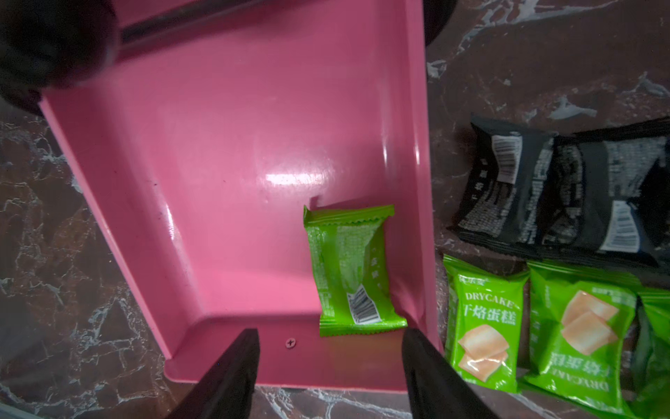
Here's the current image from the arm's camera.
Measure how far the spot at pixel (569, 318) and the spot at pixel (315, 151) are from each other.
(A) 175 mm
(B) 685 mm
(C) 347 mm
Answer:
A
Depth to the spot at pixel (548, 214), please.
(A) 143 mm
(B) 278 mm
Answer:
A
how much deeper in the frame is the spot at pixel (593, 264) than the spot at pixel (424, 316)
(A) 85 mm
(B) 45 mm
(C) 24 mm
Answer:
C
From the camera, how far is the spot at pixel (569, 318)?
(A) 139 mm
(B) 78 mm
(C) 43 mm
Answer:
A
